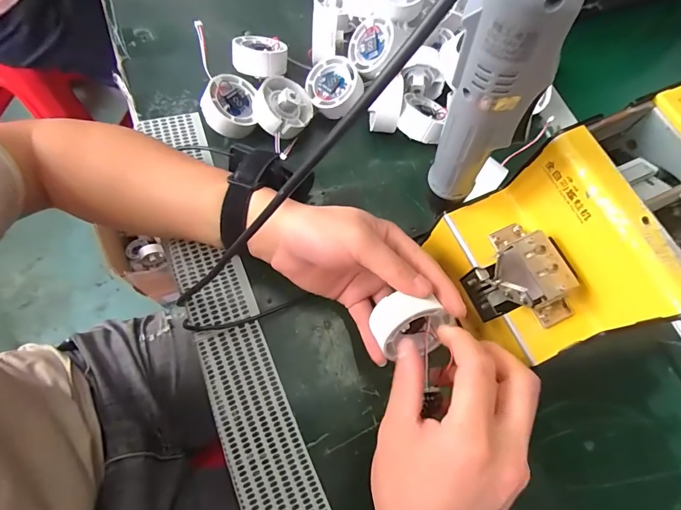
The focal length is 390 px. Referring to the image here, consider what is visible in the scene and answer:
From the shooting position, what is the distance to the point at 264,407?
31.3cm

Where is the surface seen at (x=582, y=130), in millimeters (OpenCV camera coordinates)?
(150, -78, 243)

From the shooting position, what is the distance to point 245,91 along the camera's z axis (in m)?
0.382

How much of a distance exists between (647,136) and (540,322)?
0.492ft

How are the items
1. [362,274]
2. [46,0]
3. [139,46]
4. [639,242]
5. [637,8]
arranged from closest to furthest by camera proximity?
1. [639,242]
2. [362,274]
3. [139,46]
4. [637,8]
5. [46,0]

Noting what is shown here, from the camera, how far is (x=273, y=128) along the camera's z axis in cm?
37.5

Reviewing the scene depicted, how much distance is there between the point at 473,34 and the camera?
0.551ft

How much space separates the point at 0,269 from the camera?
3.525 ft

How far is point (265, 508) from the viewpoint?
0.943ft

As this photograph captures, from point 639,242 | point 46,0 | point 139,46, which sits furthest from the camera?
point 46,0

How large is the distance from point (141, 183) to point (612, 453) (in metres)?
0.427

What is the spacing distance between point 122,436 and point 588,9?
0.735m

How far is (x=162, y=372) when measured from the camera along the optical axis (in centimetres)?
47.3

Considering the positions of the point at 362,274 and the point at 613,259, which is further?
the point at 362,274

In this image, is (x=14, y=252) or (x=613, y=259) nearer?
(x=613, y=259)

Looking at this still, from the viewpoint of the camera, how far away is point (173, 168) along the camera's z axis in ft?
0.984

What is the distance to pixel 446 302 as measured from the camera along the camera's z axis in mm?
257

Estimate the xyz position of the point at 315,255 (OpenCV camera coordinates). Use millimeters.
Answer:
(-17, 1, 270)

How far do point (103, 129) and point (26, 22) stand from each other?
24.19 inches

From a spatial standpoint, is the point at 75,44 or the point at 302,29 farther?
the point at 75,44

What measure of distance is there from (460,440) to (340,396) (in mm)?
133

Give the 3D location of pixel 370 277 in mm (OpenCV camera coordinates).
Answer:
(24, 18, 309)

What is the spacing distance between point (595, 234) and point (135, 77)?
475 millimetres
